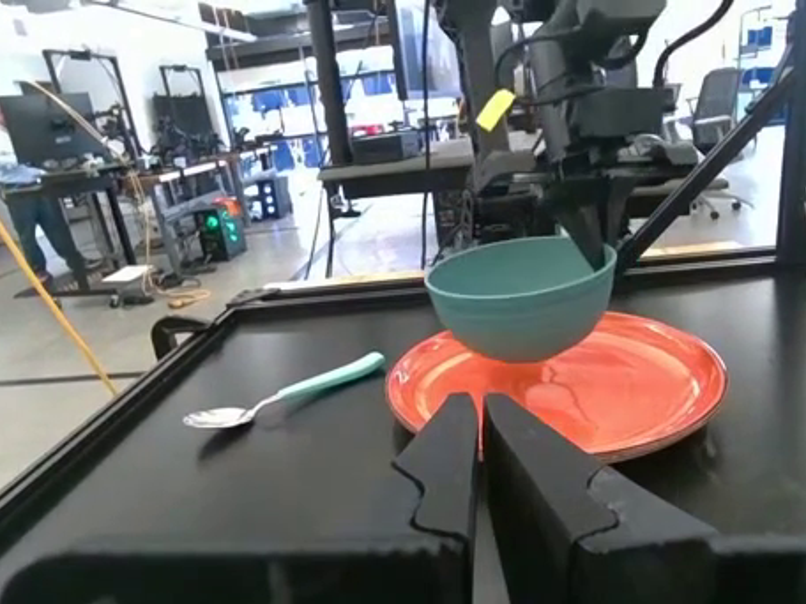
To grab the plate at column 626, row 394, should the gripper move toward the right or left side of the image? right
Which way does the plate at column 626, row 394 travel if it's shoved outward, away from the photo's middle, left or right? right
